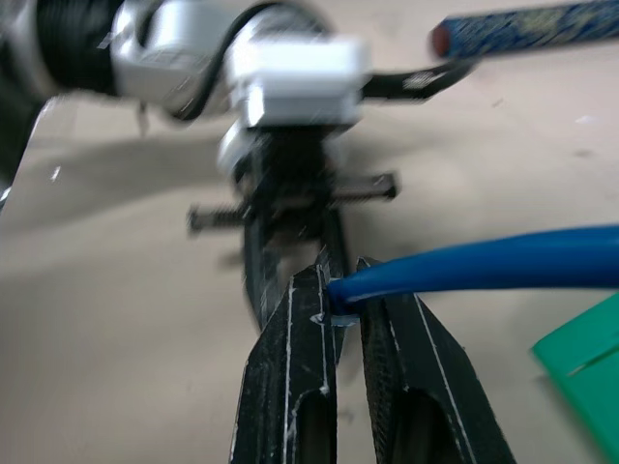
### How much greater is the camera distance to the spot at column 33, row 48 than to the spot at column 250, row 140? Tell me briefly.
The spot at column 33, row 48 sits 4.5 cm further back.

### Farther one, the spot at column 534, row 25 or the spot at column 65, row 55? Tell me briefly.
That would be the spot at column 534, row 25.

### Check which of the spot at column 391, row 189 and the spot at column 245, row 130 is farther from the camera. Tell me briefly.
The spot at column 391, row 189, it's more distant.

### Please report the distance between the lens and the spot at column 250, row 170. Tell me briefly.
That's 16.9 cm.

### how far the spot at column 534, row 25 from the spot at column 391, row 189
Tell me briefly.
Straight line: 29.1 cm.

